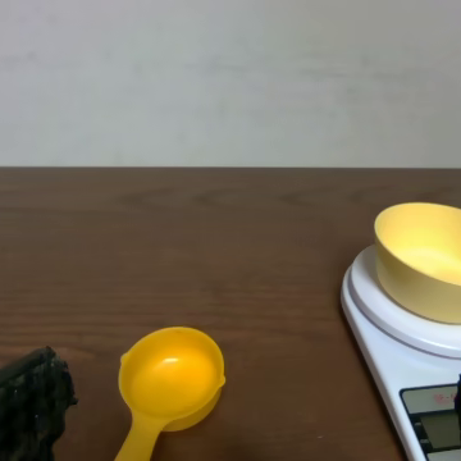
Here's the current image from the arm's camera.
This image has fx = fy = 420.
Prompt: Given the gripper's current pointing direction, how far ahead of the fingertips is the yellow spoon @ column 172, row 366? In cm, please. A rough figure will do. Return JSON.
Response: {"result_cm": 14}

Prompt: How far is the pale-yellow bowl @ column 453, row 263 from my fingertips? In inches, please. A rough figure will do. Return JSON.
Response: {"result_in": 13}

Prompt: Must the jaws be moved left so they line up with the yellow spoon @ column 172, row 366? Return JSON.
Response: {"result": true}

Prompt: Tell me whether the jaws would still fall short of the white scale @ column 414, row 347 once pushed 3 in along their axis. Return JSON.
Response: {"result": true}

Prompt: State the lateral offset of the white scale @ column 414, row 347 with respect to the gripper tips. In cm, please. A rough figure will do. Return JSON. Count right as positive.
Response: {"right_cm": 11}

